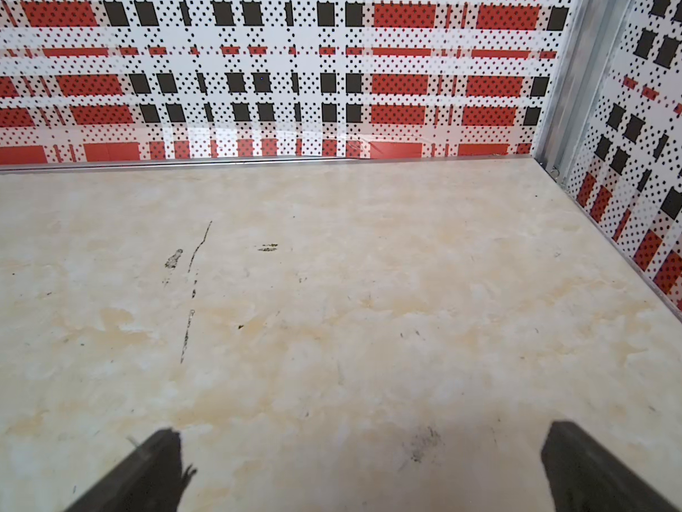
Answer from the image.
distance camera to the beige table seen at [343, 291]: 28.7 centimetres
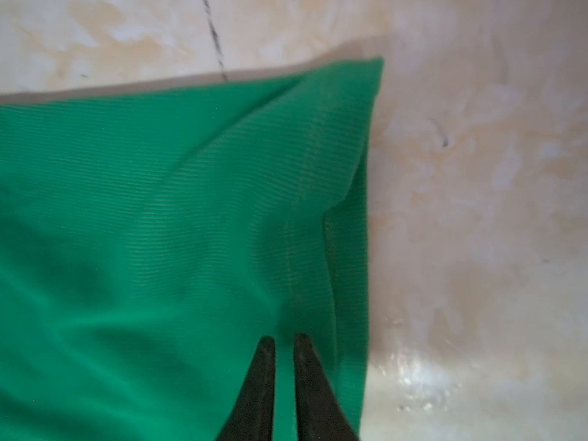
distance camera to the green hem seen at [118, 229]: 10.5 centimetres
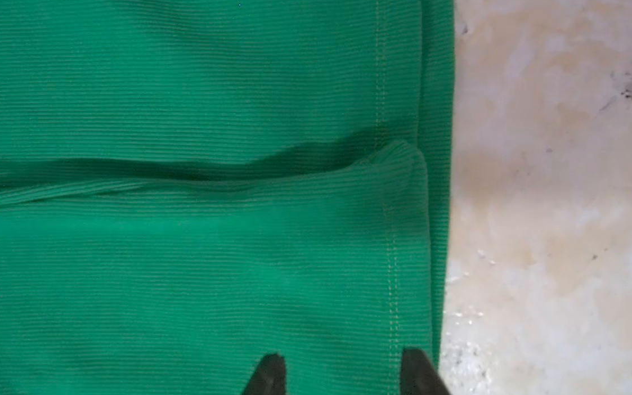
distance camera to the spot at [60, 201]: 15.8 centimetres
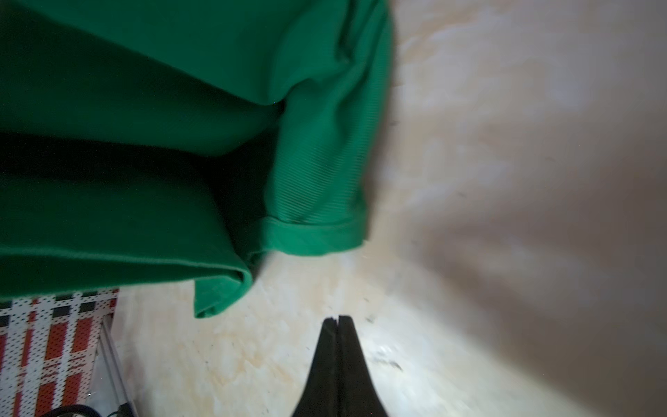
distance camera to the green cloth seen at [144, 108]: 11.5 centimetres
